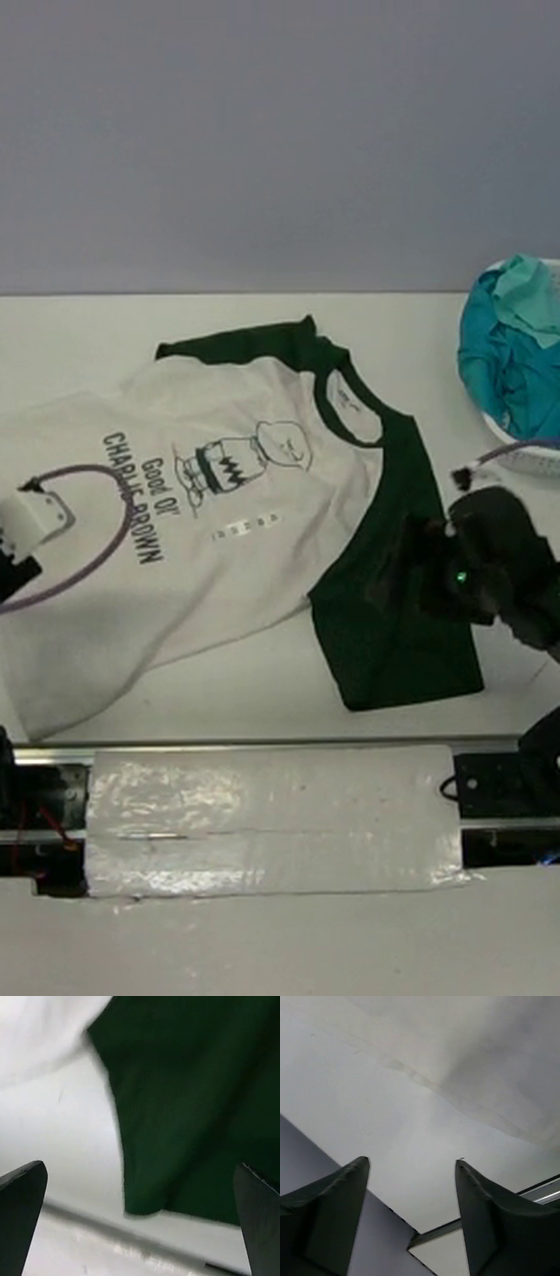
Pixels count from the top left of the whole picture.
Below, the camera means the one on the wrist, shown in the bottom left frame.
Counting only the direction the gripper points, the dark green sleeve at (x=255, y=1068) is ahead of the jaw tips by 8.5 cm.
Centering the tool tip on the dark green sleeve at (x=255, y=1068) calls for a sideways translation of 7.1 cm to the right.
